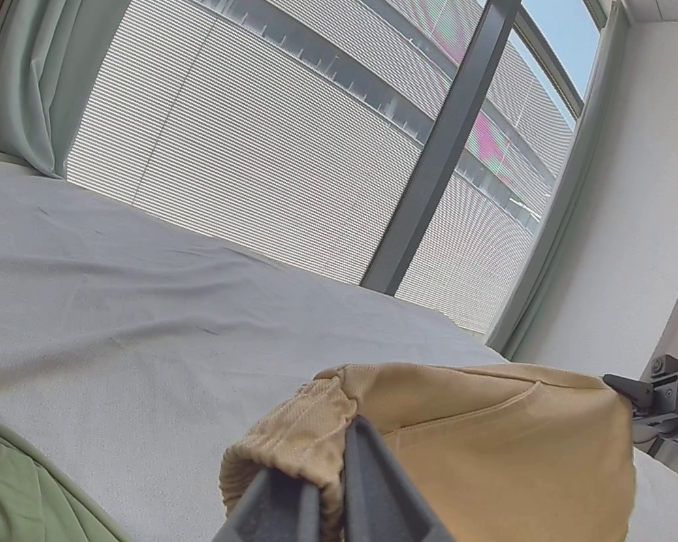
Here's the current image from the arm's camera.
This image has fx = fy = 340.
The spot at pixel (562,244): how much farther than the spot at pixel (307,162)? Answer in cm.
My estimate is 68.4 cm.

The spot at pixel (307,121): how much farther than the spot at pixel (133,98)? Answer in cm.
My estimate is 33.1 cm.

The spot at pixel (267,194): how much farther than the spot at pixel (25,106)? Answer in cm.
My estimate is 61.3 cm.

